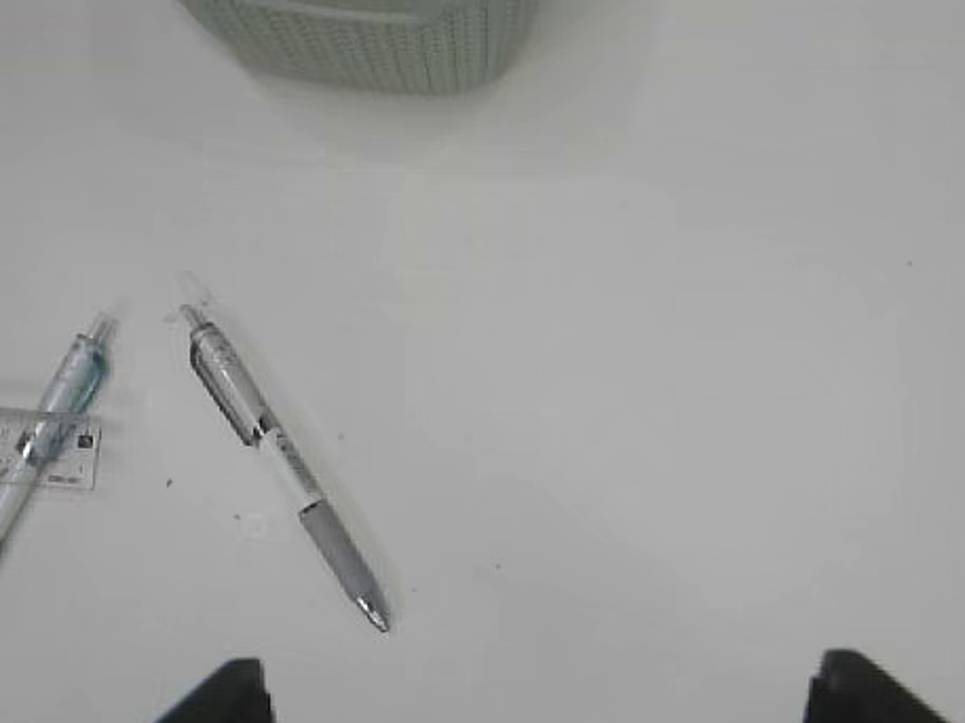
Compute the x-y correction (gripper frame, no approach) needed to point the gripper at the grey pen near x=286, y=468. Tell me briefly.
Go 91 mm left and 92 mm down.

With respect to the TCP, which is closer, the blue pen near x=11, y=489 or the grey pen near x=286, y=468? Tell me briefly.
My pick is the grey pen.

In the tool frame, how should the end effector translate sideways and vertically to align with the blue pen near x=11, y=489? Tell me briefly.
It's 194 mm left and 98 mm down.

